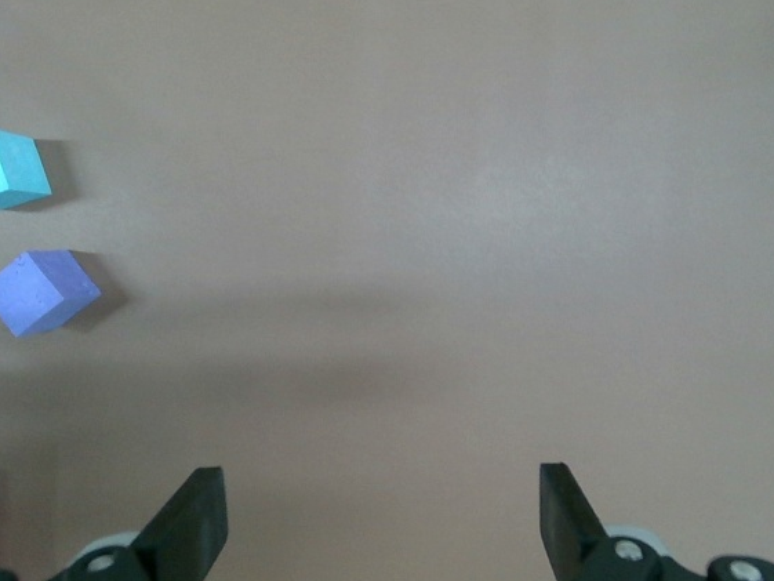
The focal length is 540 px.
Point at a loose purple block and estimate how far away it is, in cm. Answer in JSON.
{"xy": [39, 290], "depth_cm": 50.7}
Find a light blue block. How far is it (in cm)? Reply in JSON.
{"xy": [6, 169], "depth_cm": 50.5}
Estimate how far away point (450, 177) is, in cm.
55.3
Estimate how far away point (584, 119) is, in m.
0.55
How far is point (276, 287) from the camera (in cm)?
56.4
